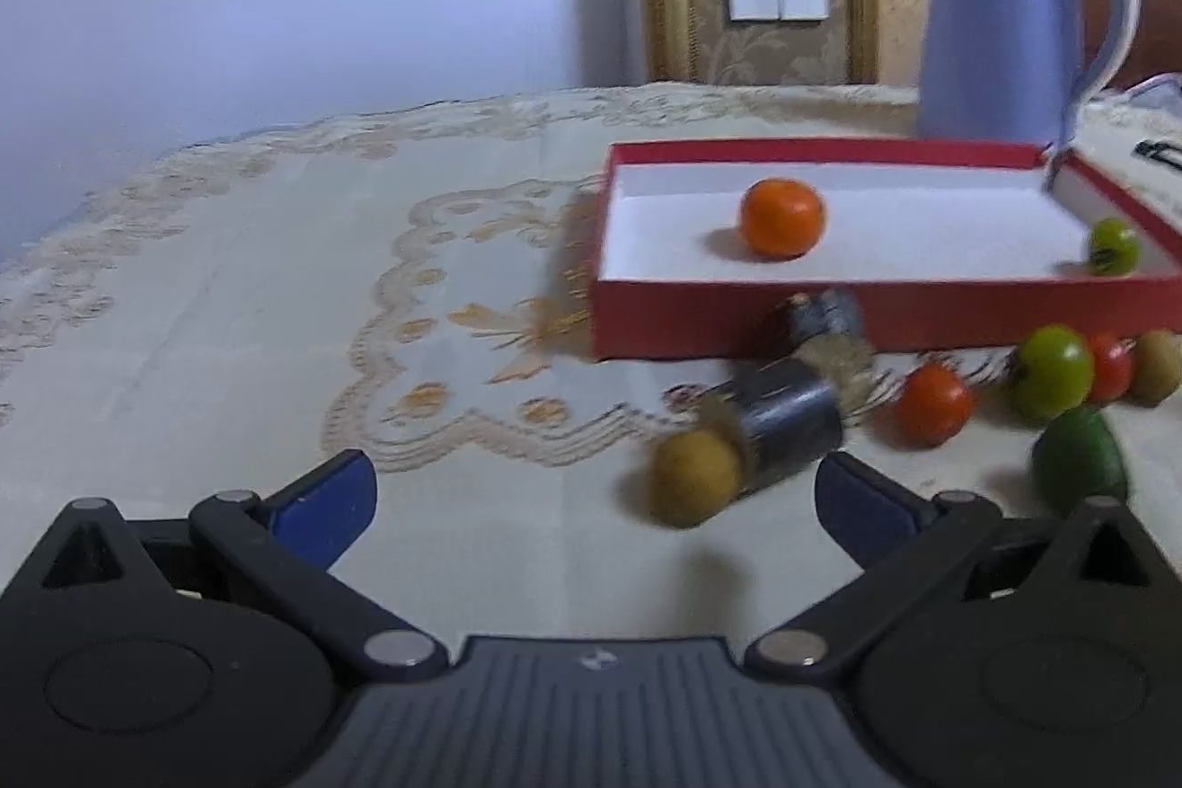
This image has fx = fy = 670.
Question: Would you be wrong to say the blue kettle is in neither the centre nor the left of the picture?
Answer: no

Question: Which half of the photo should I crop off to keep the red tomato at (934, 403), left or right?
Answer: left

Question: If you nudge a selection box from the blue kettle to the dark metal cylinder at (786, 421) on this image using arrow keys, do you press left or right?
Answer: left

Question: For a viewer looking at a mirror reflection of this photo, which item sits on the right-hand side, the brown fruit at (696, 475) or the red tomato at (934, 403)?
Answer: the brown fruit

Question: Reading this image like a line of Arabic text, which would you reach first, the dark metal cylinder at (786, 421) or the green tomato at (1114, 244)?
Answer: the green tomato

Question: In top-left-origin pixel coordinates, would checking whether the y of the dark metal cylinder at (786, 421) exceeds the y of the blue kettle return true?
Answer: yes

